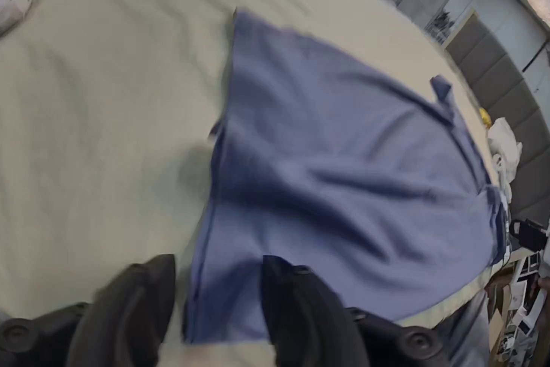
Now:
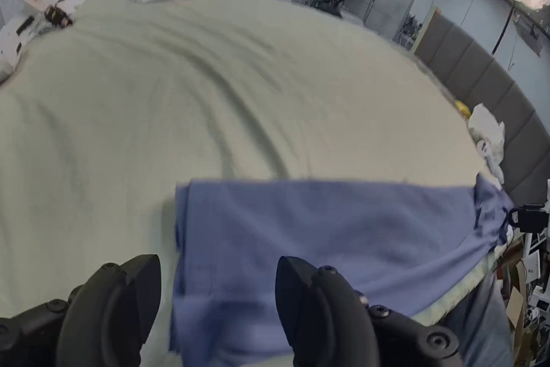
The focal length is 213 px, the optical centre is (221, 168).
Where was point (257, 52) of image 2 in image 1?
[292, 14]
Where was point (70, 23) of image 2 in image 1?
out of view
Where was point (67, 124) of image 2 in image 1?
[78, 70]
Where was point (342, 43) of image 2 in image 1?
[377, 21]
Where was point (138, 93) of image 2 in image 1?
[161, 41]
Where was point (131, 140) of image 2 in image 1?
[150, 91]
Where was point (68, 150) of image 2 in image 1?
[78, 99]
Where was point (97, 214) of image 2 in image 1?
[106, 172]
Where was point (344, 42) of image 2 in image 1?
[380, 20]
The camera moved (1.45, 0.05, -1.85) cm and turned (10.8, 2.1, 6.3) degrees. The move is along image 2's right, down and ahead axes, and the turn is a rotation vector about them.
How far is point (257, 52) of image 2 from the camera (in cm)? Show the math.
In image 1: (292, 14)
Lens distortion: too large to triangulate
Depth ≈ 33.2 cm
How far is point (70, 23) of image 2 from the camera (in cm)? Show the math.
In image 1: out of view, so can't triangulate
Depth ≈ 40.1 cm
